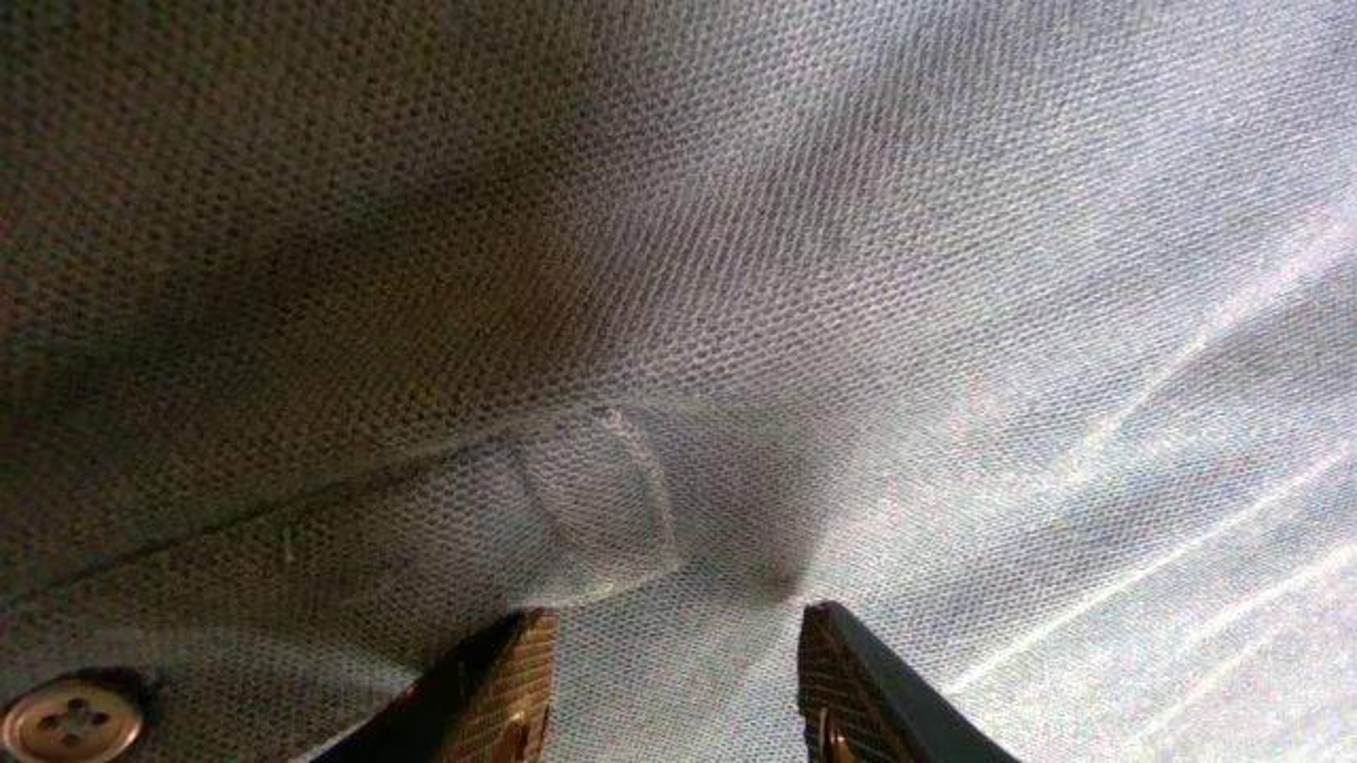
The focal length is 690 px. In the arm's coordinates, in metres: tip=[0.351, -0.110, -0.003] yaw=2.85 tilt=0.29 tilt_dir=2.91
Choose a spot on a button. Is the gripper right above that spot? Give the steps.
Button: at (75, 717)
Where the gripper would land: (664, 597)
Gap right in the image ≈ -0.070 m
Gap up in the image ≈ 0.003 m
Image right, in the arm's axes = (cos(yaw), sin(yaw)) = (cos(2.85), sin(2.85)) = (-0.958, 0.287)
Image up, in the arm's axes = (-sin(yaw), cos(yaw)) = (-0.287, -0.958)
Move = gap right * image right + gap up * image up = -0.070 * (-0.958, 0.287) + 0.003 * (-0.287, -0.958) = (0.066, -0.023) m
Goal = tip + move = (0.351, -0.110) + (0.066, -0.023) = (0.417, -0.133) m
Distance to move = sqrt(0.066^2 + (-0.023)^2) = 0.070 m
Lined up (within 0.02 m)? 0.070 >= 0.02, so no
